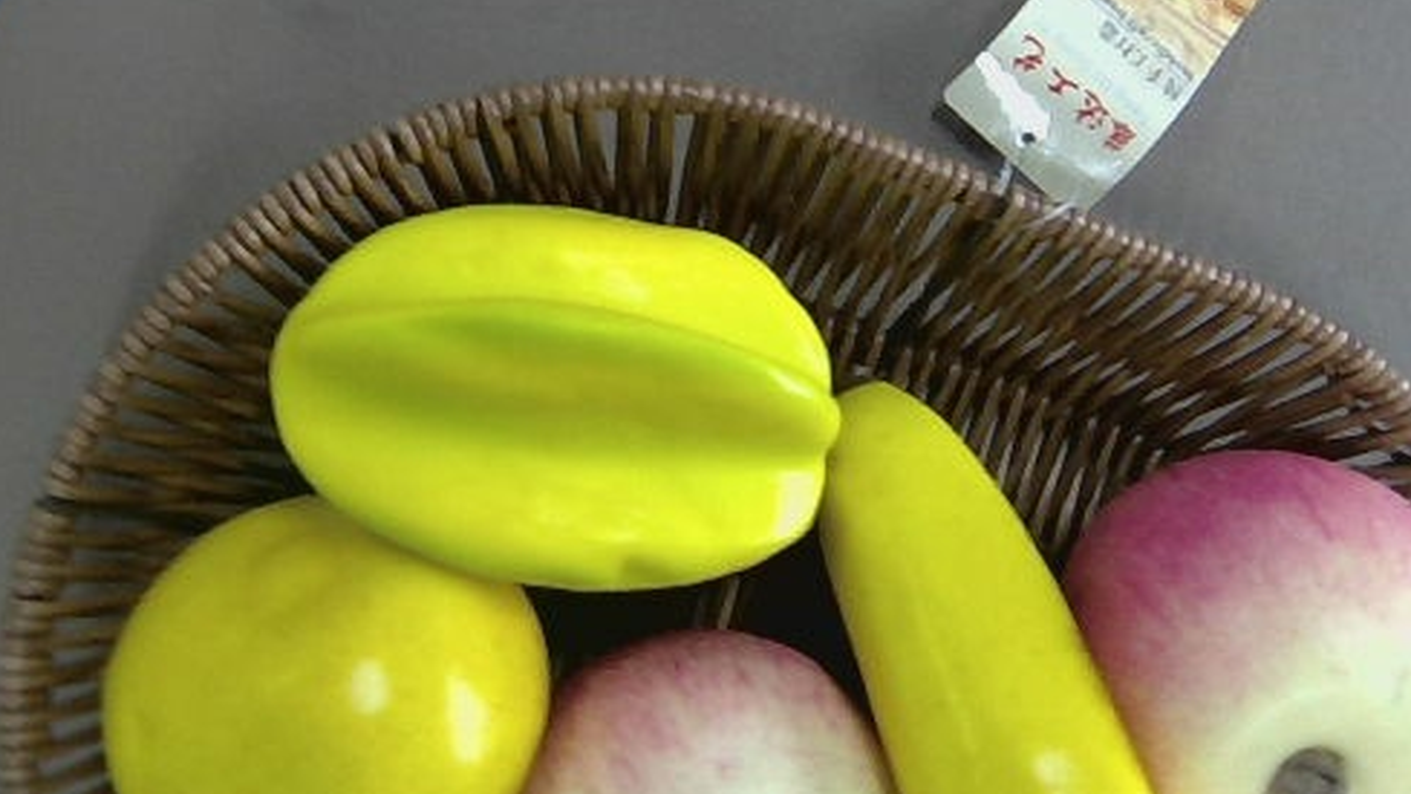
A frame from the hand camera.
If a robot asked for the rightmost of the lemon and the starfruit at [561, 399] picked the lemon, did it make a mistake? yes
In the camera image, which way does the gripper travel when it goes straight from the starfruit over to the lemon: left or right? left
